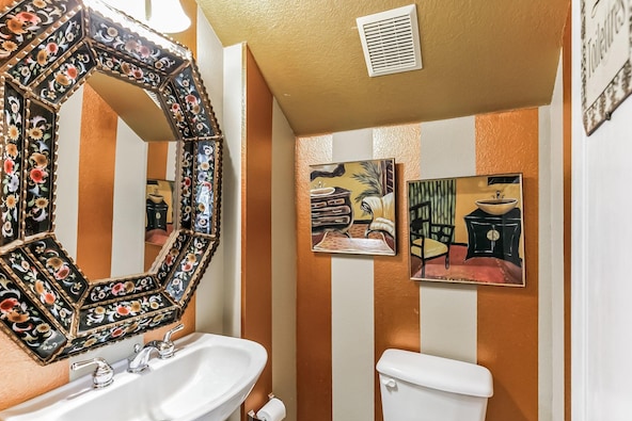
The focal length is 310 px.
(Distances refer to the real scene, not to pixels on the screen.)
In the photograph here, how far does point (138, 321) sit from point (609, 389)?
44.5 inches

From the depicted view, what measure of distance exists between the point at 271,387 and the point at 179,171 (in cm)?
102

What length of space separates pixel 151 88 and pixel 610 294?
127cm

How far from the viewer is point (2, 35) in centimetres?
69

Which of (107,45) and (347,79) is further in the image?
(347,79)

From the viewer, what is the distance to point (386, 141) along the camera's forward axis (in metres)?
1.44

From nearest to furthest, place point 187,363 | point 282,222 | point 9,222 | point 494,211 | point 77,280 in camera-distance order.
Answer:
1. point 9,222
2. point 77,280
3. point 187,363
4. point 494,211
5. point 282,222

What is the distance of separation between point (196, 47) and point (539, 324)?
5.61 ft

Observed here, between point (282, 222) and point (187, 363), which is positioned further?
point (282, 222)

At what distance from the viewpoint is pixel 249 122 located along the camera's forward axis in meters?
1.28

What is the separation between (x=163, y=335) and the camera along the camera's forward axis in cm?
108

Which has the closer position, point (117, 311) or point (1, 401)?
point (1, 401)

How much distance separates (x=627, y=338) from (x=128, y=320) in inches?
44.4

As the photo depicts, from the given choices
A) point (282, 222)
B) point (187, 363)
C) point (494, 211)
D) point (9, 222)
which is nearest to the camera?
point (9, 222)

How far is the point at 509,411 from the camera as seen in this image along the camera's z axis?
1233 mm

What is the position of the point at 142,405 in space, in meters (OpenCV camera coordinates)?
(-0.51, 0.58, 0.93)

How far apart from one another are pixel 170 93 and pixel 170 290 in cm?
67

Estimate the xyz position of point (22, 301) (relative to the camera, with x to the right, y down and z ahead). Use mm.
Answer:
(-677, 210, 737)

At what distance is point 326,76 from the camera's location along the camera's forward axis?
1308 mm

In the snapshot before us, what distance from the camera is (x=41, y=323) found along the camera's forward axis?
764mm

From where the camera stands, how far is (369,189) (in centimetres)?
145

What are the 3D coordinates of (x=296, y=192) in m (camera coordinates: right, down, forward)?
(-0.10, -0.10, 1.62)

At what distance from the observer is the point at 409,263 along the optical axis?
4.54ft
